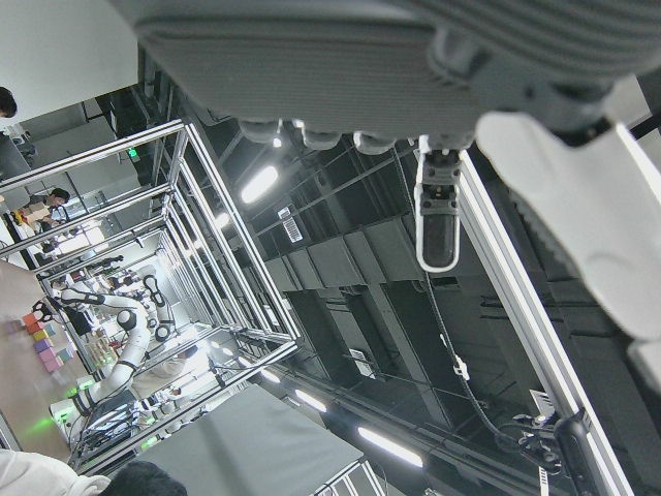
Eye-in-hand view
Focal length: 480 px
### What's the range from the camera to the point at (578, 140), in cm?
Approximately 7.8 cm

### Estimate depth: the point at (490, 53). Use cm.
Approximately 7.1 cm

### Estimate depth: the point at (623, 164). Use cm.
Approximately 7.7 cm

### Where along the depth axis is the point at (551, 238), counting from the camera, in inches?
Approximately 3.9 in

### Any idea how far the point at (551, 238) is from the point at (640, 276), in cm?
Approximately 1.8 cm

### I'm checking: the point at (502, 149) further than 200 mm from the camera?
No

